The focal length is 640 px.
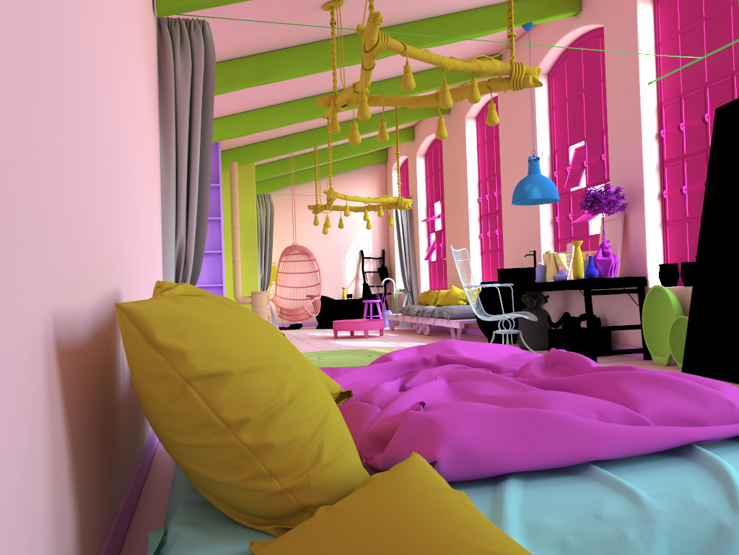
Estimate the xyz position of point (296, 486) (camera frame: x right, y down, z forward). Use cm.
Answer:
(-16, 45, 144)

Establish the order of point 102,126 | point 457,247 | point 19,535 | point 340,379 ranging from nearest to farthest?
point 19,535 → point 102,126 → point 340,379 → point 457,247

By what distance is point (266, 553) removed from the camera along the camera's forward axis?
52.0 inches

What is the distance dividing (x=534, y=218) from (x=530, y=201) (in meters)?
1.10

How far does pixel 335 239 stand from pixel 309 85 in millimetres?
7091

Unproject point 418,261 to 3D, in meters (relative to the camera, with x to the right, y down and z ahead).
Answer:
(1.00, -0.47, 13.16)

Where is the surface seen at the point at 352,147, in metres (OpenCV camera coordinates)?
(-0.34, -2.76, 12.81)

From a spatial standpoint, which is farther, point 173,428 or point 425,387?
point 425,387

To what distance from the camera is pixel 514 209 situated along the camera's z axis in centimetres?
896

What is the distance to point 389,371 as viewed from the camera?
2.79m

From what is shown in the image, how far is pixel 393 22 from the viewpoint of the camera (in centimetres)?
662

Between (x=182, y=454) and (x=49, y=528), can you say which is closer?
(x=49, y=528)

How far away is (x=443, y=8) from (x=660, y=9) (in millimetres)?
2135

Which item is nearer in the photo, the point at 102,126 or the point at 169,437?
the point at 169,437

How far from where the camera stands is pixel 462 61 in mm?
4740

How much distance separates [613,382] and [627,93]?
17.1 ft

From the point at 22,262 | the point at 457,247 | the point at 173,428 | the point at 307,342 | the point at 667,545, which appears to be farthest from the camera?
the point at 457,247

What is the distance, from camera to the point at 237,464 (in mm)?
1415

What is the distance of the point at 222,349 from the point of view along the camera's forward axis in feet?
4.59

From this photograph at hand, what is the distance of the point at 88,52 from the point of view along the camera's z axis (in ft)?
5.75

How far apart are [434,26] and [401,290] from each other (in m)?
7.96

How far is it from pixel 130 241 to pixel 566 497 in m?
1.89

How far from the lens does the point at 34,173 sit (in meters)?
1.16
